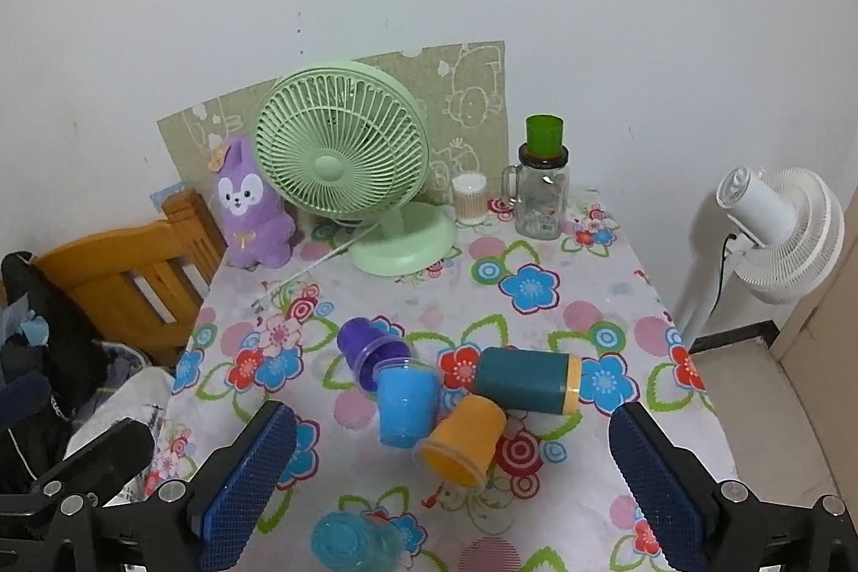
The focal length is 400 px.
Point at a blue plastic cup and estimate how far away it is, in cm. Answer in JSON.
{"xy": [409, 384], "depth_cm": 39.3}
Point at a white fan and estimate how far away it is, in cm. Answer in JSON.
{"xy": [788, 216], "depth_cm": 55.4}
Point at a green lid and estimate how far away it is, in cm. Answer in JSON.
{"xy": [544, 128], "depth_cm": 50.2}
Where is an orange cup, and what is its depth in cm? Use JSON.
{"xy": [460, 447], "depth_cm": 33.5}
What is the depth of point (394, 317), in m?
0.543
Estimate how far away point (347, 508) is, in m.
0.365
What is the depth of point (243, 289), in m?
0.616
